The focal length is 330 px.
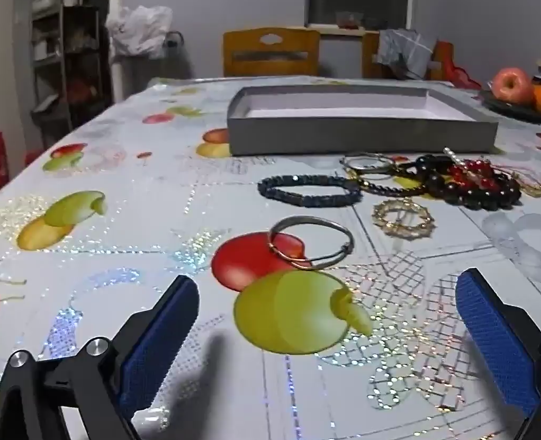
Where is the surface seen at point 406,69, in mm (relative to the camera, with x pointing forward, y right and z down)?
(1192, 564, -640)

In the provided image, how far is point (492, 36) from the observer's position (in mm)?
1078

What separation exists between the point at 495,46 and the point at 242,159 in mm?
1488

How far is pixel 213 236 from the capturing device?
0.194 m

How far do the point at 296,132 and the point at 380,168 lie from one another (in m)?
0.085

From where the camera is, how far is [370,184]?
233mm

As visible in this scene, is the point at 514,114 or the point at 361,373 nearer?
the point at 361,373

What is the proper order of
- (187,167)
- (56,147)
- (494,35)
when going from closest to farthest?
(187,167), (56,147), (494,35)

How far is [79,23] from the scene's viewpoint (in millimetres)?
1919

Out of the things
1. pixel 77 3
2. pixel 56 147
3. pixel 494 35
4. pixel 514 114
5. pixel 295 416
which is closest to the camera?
pixel 295 416

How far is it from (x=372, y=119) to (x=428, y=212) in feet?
0.399

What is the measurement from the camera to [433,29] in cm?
124.7

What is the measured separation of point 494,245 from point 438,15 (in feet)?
5.234

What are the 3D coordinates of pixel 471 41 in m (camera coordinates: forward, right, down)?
(1.240, 0.996, -0.904)

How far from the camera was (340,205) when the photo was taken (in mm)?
219

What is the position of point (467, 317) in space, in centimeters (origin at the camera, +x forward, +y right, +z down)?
(9.7, 6.7, 3.7)

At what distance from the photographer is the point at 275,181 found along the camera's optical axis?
24.8 cm

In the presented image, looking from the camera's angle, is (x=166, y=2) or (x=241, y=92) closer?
(x=241, y=92)

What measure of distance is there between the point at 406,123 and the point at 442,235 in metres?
0.149

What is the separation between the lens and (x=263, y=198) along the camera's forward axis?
0.767 ft

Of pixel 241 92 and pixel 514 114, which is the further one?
pixel 514 114

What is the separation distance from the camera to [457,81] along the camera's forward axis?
114.6 cm

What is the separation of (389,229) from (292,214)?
63 millimetres
